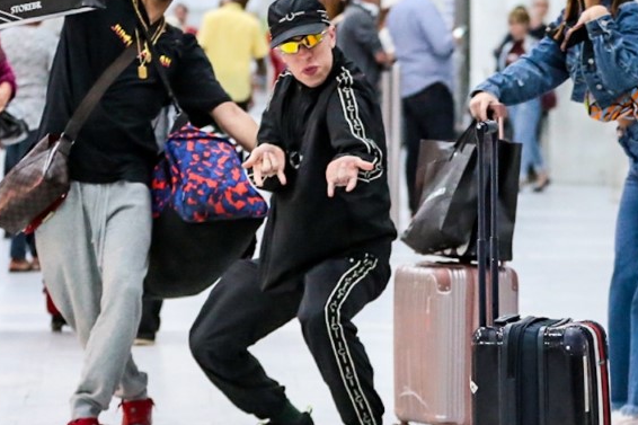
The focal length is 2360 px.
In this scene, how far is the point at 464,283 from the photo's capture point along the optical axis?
7.46 m

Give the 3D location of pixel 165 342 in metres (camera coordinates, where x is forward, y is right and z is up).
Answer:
(10.74, -0.70, -0.59)

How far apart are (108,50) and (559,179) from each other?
1814 centimetres

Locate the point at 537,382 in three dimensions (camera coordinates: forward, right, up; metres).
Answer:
(5.84, 0.54, -0.42)

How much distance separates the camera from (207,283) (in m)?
7.53

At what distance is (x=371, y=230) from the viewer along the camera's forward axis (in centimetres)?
692

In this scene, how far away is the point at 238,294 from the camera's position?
7.23m

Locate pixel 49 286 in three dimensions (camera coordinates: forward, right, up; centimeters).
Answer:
(748, -85, -23)

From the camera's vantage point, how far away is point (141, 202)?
7.31 metres

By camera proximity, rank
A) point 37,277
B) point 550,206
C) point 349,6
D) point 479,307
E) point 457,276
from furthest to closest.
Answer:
point 550,206 > point 349,6 > point 37,277 > point 457,276 > point 479,307

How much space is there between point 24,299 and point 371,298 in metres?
5.73

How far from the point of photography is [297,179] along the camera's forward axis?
694cm

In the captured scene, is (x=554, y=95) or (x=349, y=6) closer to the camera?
(x=349, y=6)

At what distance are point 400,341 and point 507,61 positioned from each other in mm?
15070

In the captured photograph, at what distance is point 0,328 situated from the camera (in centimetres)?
1115

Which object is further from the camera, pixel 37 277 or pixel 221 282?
pixel 37 277

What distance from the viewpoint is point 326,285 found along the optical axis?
6895mm

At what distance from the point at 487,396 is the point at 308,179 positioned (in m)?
1.24

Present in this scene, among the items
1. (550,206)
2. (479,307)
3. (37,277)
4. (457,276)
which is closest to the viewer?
(479,307)

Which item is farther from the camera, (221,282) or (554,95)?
(554,95)

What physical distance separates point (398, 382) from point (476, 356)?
5.83 feet

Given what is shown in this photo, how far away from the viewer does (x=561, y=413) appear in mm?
5826

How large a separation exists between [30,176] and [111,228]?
30cm
